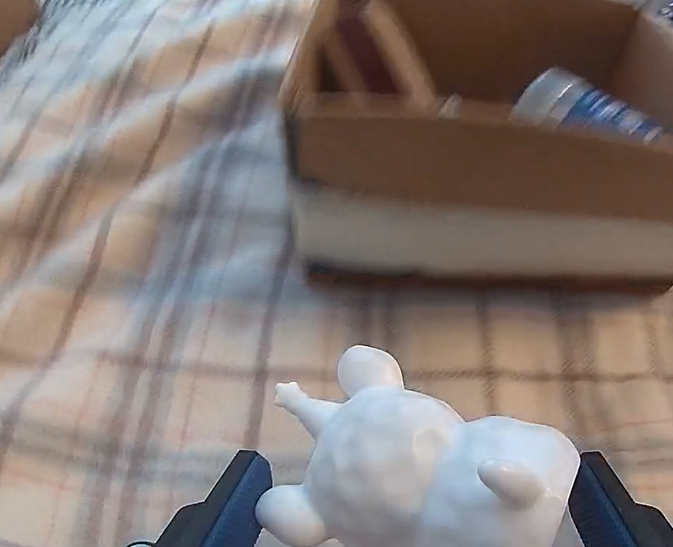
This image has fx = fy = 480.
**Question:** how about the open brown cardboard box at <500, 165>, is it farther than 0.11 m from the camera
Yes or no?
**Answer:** yes

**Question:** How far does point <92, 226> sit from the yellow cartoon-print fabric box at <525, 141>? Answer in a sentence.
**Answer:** No yellow cartoon-print fabric box in view, so I can't say.

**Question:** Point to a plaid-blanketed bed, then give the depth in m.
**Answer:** <45, 283>, 0.213 m

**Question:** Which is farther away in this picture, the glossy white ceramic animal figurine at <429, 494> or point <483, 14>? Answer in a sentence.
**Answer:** Of the glossy white ceramic animal figurine at <429, 494> and point <483, 14>, the camera is farther from point <483, 14>.

